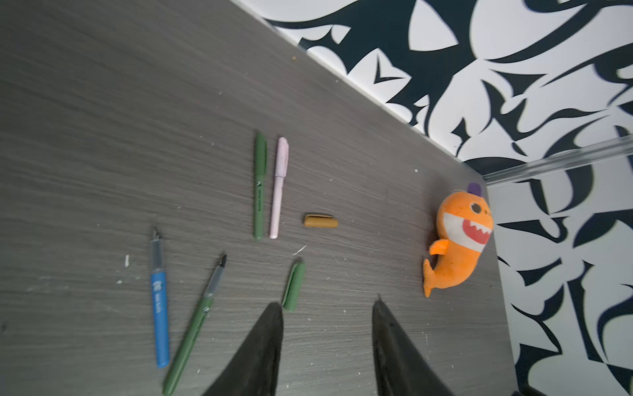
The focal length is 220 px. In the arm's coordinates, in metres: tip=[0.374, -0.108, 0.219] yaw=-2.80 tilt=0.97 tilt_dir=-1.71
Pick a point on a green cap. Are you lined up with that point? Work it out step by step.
Green cap: at (294, 285)
Spot straight below the gripper: (222, 292)
Error right in the image: about 0.085 m
Error up in the image: about 0.005 m
Image right, in the arm's axes = (cos(yaw), sin(yaw)) = (cos(-2.80), sin(-2.80)) = (-0.942, -0.335)
Image up, in the arm's axes = (-sin(yaw), cos(yaw)) = (0.335, -0.942)
Move = error right * image right + error up * image up = 0.085 * (-0.942, -0.335) + 0.005 * (0.335, -0.942) = (-0.078, -0.033) m
Goal = tip + move = (0.374, -0.108) + (-0.078, -0.033) = (0.296, -0.141) m
Length of the move = sqrt((-0.078)^2 + (-0.033)^2) = 0.085 m
Lined up (within 0.02 m)? 0.085 >= 0.02, so no
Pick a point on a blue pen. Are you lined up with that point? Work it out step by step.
Blue pen: at (159, 301)
Spot straight below the gripper: (222, 292)
Error right in the image: about -0.058 m
Error up in the image: about -0.005 m
Image right, in the arm's axes = (cos(yaw), sin(yaw)) = (cos(-2.80), sin(-2.80)) = (-0.942, -0.335)
Image up, in the arm's axes = (-sin(yaw), cos(yaw)) = (0.335, -0.942)
Move = error right * image right + error up * image up = -0.058 * (-0.942, -0.335) + (-0.005) * (0.335, -0.942) = (0.053, 0.024) m
Goal = tip + move = (0.374, -0.108) + (0.053, 0.024) = (0.427, -0.084) m
Length of the move = sqrt(0.053^2 + 0.024^2) = 0.058 m
Lined up (within 0.02 m)? 0.058 >= 0.02, so no
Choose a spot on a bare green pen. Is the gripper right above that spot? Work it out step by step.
Bare green pen: at (197, 319)
Spot straight below the gripper: (222, 292)
Error right in the image: about -0.023 m
Error up in the image: about -0.023 m
Image right, in the arm's axes = (cos(yaw), sin(yaw)) = (cos(-2.80), sin(-2.80)) = (-0.942, -0.335)
Image up, in the arm's axes = (-sin(yaw), cos(yaw)) = (0.335, -0.942)
Move = error right * image right + error up * image up = -0.023 * (-0.942, -0.335) + (-0.023) * (0.335, -0.942) = (0.014, 0.029) m
Goal = tip + move = (0.374, -0.108) + (0.014, 0.029) = (0.388, -0.079) m
Length of the move = sqrt(0.014^2 + 0.029^2) = 0.032 m
Lined up (within 0.02 m)? 0.032 >= 0.02, so no
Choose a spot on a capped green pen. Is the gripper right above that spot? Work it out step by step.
Capped green pen: at (259, 184)
Spot straight below the gripper: (222, 292)
Error right in the image: about 0.027 m
Error up in the image: about 0.125 m
Image right, in the arm's axes = (cos(yaw), sin(yaw)) = (cos(-2.80), sin(-2.80)) = (-0.942, -0.335)
Image up, in the arm's axes = (-sin(yaw), cos(yaw)) = (0.335, -0.942)
Move = error right * image right + error up * image up = 0.027 * (-0.942, -0.335) + 0.125 * (0.335, -0.942) = (0.016, -0.127) m
Goal = tip + move = (0.374, -0.108) + (0.016, -0.127) = (0.390, -0.235) m
Length of the move = sqrt(0.016^2 + (-0.127)^2) = 0.128 m
Lined up (within 0.02 m)? 0.128 >= 0.02, so no
